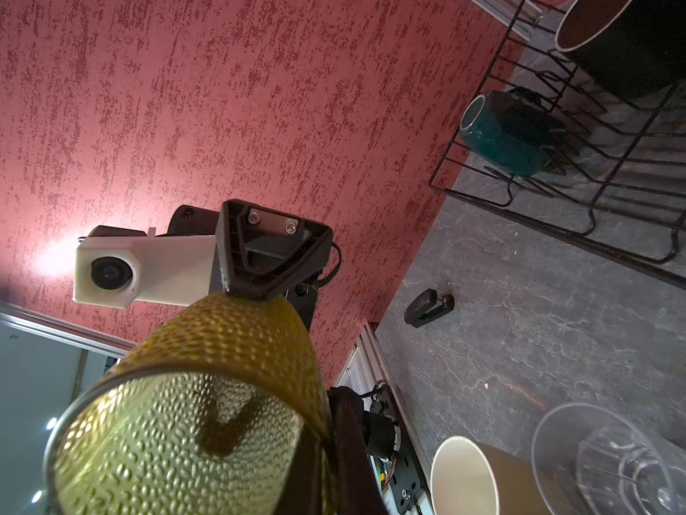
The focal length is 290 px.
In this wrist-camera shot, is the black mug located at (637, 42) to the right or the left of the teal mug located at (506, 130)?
Right
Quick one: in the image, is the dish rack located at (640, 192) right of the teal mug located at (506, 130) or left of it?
Right
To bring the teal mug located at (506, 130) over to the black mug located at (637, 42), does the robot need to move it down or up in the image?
Up
